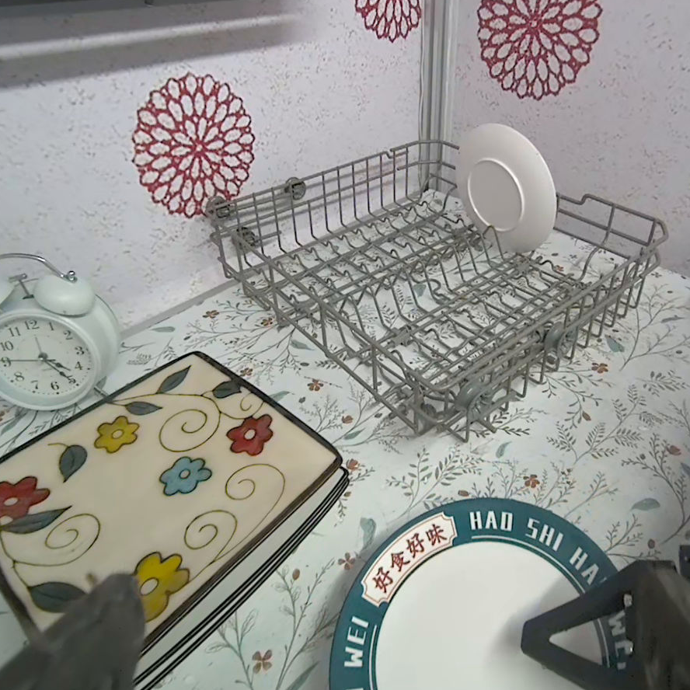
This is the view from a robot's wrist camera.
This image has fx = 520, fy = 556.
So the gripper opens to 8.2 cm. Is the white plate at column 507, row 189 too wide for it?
yes
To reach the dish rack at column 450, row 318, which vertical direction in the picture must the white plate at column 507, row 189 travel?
down
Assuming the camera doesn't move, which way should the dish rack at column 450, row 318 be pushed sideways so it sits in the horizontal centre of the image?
left
